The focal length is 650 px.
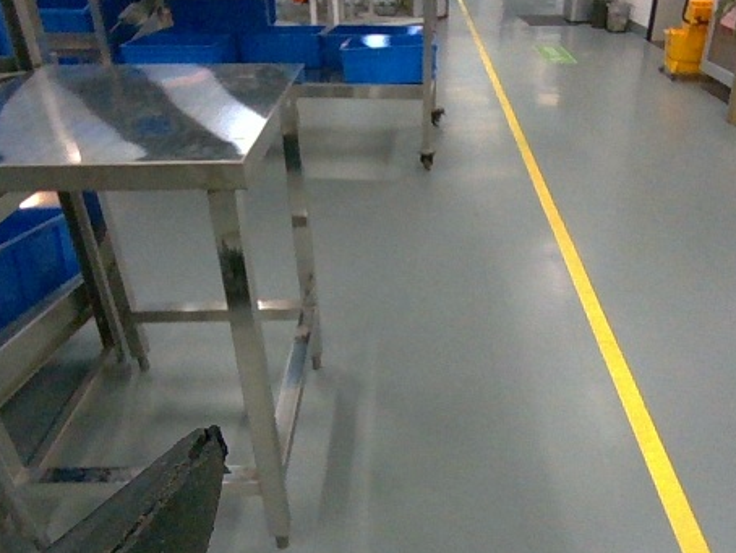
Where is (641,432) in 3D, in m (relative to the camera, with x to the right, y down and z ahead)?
(0.654, 0.374, 1.503)

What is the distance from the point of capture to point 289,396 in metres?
1.38

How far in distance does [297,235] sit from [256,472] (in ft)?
1.93

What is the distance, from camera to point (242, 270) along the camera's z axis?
95.5 cm

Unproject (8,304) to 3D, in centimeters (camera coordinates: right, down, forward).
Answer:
(-78.9, 6.3, 150.6)

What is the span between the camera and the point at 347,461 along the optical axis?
4.841 ft

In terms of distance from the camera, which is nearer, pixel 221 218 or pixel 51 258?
pixel 221 218

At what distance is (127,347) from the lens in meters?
1.81

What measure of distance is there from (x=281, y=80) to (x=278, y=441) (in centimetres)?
68.2

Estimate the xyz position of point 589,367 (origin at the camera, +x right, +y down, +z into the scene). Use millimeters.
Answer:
(606, 249, 1737)

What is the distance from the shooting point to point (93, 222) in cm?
158.6

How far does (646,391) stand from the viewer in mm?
1633

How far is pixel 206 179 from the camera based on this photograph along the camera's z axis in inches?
34.90

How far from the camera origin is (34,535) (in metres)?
1.28

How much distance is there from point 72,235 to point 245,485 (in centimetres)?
79.2

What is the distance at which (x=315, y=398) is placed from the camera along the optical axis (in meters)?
1.68

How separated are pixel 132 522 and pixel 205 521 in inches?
0.74

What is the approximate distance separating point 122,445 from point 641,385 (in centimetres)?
129.6

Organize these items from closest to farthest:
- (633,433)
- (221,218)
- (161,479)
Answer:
(161,479), (221,218), (633,433)

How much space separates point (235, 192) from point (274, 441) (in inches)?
18.63

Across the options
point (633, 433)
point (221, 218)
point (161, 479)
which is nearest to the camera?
point (161, 479)

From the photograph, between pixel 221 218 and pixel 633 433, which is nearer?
pixel 221 218
